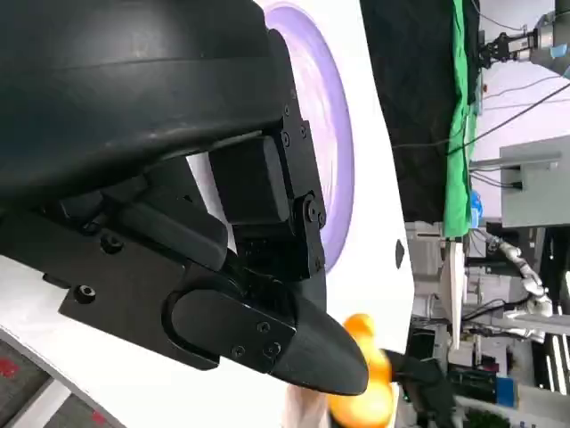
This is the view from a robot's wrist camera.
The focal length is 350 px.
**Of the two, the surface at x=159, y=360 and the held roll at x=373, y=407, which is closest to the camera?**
surface at x=159, y=360

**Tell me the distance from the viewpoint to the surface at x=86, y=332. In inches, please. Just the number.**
5.5

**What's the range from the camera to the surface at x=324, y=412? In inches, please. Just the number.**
12.7

